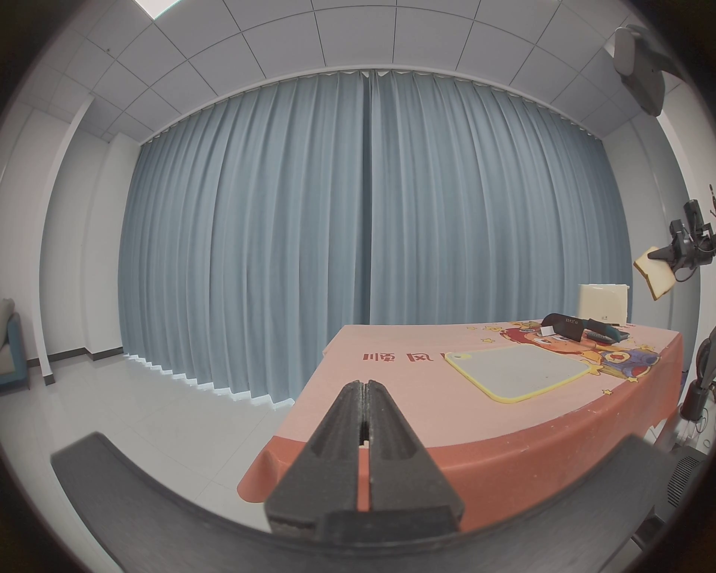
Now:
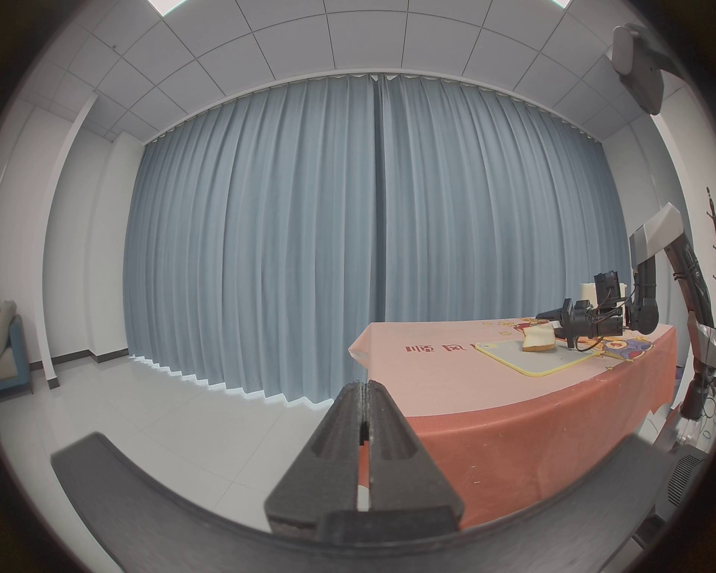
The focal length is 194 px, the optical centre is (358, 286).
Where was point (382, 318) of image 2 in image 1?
[365, 320]
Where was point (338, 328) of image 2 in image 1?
[322, 330]
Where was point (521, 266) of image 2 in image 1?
[516, 267]
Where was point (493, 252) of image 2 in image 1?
[486, 251]
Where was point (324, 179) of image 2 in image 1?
[311, 177]
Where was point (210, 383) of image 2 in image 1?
[199, 382]
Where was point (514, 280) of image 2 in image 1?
[509, 281]
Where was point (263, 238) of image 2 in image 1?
[249, 238]
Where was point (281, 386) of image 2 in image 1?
[267, 387]
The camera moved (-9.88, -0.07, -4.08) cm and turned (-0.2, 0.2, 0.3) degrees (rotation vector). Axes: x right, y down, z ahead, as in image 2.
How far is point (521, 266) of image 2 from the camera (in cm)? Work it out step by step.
Same point in image 1: (516, 267)
Lens distortion: too large to triangulate
Depth ≈ 115.0 cm
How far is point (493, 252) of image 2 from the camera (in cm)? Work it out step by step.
Same point in image 1: (486, 251)
Lens distortion: too large to triangulate
Depth ≈ 118.2 cm
